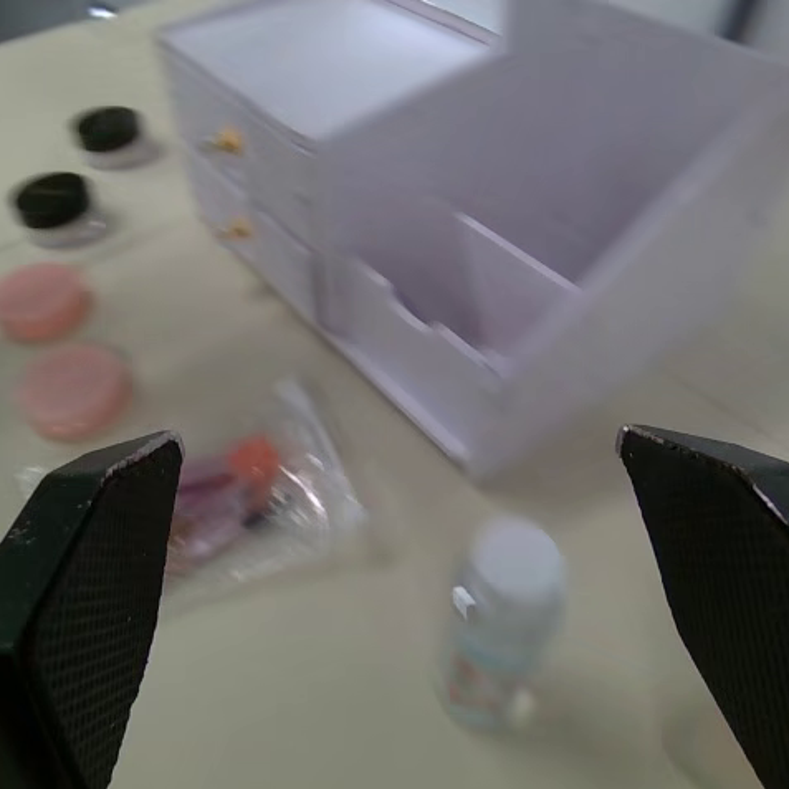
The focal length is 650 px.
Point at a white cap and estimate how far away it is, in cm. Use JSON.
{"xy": [518, 561], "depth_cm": 16.4}
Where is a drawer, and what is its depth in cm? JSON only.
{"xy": [283, 263], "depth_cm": 35.3}
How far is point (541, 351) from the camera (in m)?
0.245
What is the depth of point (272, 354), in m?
0.362
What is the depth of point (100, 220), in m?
0.450
